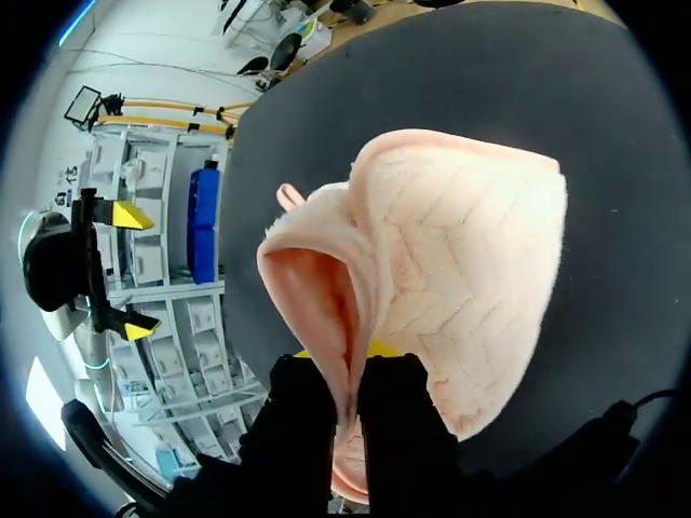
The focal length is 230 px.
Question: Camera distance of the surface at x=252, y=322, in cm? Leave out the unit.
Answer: 45.3

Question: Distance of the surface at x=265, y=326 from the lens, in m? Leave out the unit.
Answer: 0.405

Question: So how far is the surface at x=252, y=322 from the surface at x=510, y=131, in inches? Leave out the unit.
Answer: 20.9

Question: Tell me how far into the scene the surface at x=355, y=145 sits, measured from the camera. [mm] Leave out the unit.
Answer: 233

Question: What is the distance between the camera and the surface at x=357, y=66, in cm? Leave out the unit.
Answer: 22.2

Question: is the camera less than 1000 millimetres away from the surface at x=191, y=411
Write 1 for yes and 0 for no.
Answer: 0

